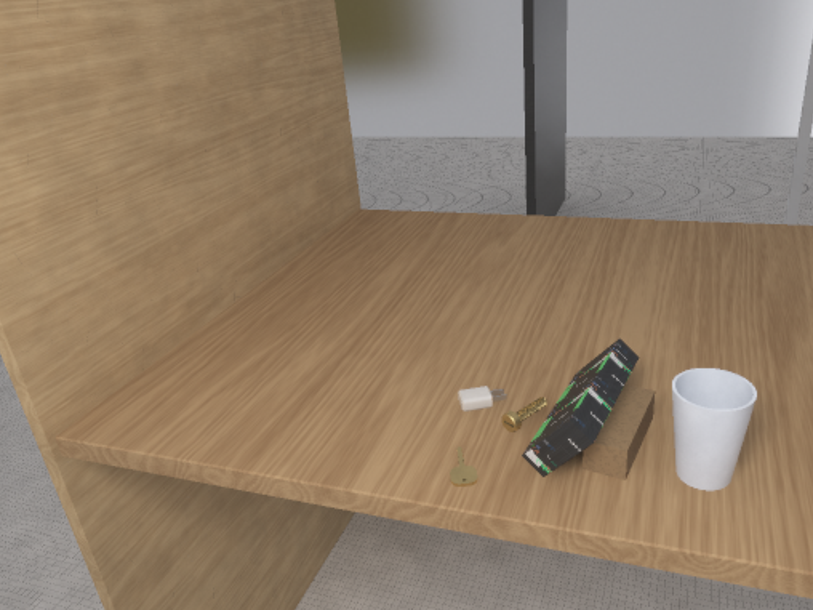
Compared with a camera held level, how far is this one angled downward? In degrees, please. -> 25°
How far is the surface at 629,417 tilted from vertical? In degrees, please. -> 90°
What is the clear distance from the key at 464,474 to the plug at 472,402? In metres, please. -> 0.068 m
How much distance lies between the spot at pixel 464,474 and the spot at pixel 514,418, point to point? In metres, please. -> 0.092 m
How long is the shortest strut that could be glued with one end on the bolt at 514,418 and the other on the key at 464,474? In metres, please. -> 0.058 m
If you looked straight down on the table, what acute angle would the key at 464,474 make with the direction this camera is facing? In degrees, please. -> 1°
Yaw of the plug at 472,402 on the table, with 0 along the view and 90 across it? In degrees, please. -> 85°
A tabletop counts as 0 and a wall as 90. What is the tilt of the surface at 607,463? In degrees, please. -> 90°
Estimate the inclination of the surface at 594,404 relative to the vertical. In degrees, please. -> 49°
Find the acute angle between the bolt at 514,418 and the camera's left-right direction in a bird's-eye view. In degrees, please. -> 39°
